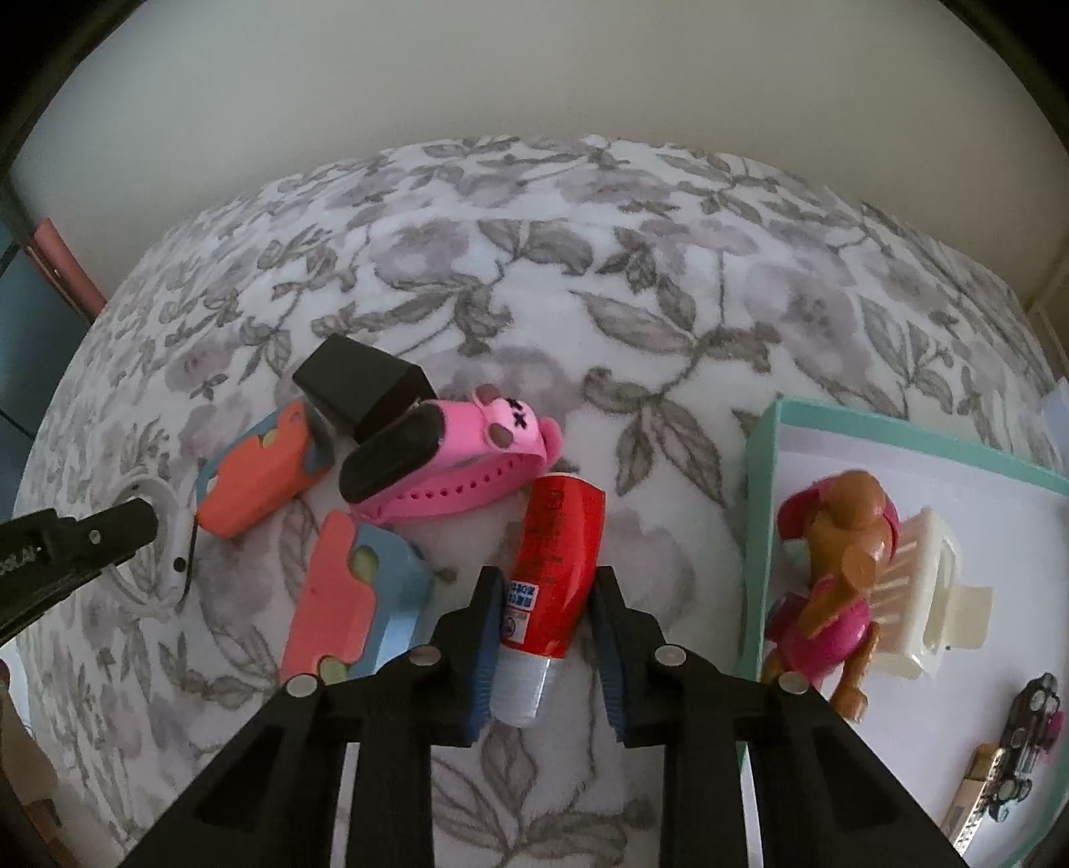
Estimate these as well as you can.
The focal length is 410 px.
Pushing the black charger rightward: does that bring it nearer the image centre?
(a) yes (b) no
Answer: a
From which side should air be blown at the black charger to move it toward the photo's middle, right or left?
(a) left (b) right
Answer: a
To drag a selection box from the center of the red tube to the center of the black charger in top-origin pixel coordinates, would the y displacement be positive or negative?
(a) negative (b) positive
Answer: a
